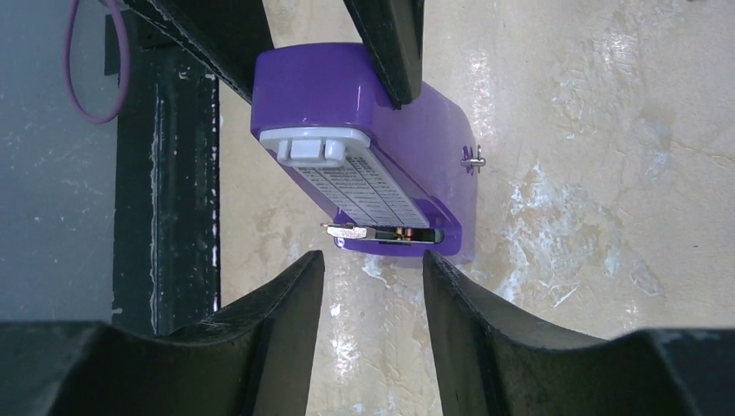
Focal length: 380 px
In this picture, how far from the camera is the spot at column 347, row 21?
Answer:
About 12.7 in.
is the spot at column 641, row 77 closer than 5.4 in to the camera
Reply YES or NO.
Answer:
NO
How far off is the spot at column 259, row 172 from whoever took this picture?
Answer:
The spot at column 259, row 172 sits about 13.1 in away.
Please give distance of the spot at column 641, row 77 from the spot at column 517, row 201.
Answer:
I get 4.7 in.
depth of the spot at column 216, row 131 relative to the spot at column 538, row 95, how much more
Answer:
About 2.7 in further away.
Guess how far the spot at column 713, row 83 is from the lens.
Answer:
Its depth is about 9.8 in.
